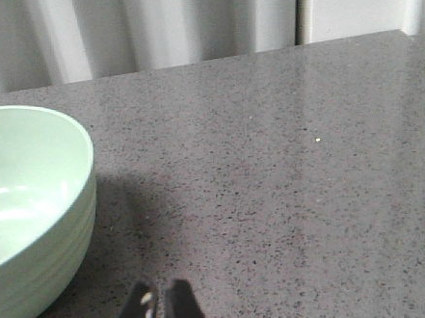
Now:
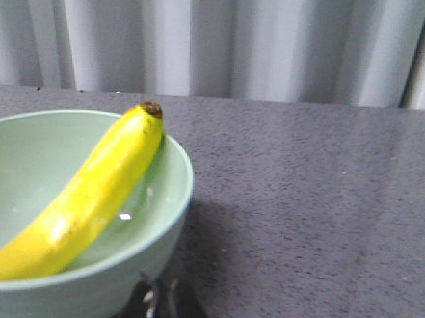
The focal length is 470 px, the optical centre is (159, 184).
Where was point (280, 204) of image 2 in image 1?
[196, 161]
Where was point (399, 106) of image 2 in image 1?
[294, 45]
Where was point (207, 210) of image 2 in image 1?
[126, 183]
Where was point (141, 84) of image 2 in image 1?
[46, 77]
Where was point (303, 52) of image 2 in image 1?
[191, 11]
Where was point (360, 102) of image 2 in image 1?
[257, 49]
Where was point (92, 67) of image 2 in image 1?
out of view
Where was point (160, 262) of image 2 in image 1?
[70, 241]
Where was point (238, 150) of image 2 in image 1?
[149, 120]
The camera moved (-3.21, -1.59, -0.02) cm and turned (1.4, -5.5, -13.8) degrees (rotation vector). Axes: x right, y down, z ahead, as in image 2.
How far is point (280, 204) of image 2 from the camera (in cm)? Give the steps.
Same point in image 1: (196, 161)
Lens distortion: small
Corrected for the turn = (196, 161) rotated by (-1.4, 5.5, 13.8) degrees = (245, 187)
Disparity in x = 245 − 280 = -35 px
Pixels from centre = 245 − 159 = 86 px
Depth = (focal length × move right − pixels from centre × move ahead) ÷ disparity = (470 × (-3.21) − 86 × (-0.02)) ÷ (-35) = (-1508.7 − (-1.72)) ÷ (-35) = -1506.98 ÷ (-35) = 43.1 cm
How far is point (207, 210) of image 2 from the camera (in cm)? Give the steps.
Same point in image 1: (126, 183)
Lens distortion: small
Corrected for the turn = (126, 183) rotated by (-1.4, 5.5, 13.8) degrees = (171, 192)
Disparity in x = 171 − 207 = -36 px
Pixels from centre = 171 − 159 = 12 px
Depth = (focal length × move right − pixels from centre × move ahead) ÷ disparity = (470 × (-3.21) − 12 × (-0.02)) ÷ (-36) = (-1508.7 − (-0.24)) ÷ (-36) = -1508.46 ÷ (-36) = 41.9 cm
